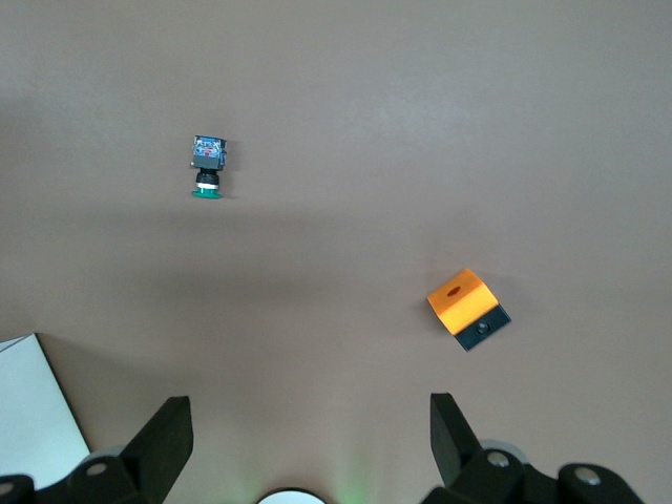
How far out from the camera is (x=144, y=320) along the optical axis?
1.971 feet

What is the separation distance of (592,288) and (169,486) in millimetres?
613

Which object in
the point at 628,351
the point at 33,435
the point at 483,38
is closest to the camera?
the point at 483,38

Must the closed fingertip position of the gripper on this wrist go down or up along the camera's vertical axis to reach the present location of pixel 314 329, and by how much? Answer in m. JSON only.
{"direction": "down", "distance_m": 0.052}

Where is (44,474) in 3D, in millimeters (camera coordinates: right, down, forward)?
(-401, 301, 550)

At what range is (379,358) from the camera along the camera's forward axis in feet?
2.001

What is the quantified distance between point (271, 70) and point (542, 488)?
52.7 centimetres

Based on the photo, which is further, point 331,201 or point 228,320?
point 228,320

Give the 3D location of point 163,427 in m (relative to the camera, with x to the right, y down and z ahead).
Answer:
(-0.055, 0.055, 0.127)

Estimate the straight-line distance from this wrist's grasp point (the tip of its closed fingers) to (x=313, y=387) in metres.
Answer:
0.484

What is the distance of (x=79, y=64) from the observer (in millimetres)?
519

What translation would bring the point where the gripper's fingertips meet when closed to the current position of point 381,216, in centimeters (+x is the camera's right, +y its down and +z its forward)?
(7.0, -11.0, 39.5)

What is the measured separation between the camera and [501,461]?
0.340ft

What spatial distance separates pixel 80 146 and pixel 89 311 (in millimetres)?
238

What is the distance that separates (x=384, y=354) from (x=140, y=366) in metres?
0.374

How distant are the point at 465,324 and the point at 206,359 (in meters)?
0.382

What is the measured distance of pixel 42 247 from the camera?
0.576 metres

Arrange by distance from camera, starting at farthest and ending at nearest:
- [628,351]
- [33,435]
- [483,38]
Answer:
[628,351]
[33,435]
[483,38]

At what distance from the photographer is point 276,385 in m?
0.624

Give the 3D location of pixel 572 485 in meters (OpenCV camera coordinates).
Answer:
(0.054, 0.054, 0.093)

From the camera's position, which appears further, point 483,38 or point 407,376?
point 407,376

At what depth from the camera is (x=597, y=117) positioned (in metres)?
0.523

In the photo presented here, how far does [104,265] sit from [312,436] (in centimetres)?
40.9

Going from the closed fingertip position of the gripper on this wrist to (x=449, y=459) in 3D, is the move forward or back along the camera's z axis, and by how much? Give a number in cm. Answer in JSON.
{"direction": "back", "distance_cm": 3.7}

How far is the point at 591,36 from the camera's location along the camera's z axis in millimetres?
500

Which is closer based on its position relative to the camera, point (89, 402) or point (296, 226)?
point (296, 226)

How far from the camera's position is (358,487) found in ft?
2.196
